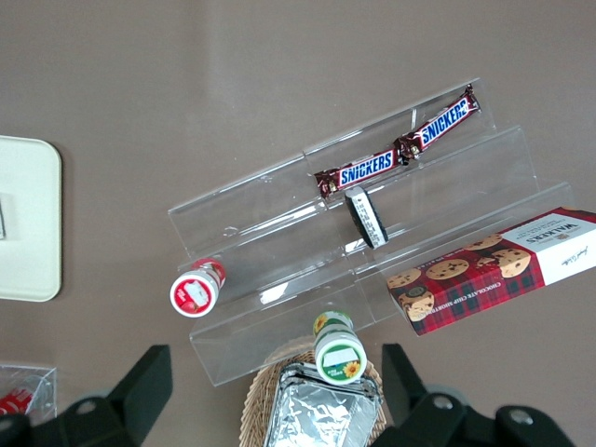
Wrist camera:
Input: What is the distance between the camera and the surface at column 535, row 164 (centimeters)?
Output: 57.5 cm
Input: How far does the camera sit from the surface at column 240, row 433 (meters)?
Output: 0.574 m
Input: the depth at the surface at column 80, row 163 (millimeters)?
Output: 557 mm
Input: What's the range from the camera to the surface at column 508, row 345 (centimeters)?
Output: 61.2 cm
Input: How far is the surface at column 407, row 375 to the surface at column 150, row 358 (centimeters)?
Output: 8.5 cm
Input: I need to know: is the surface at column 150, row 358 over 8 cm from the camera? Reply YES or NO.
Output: YES
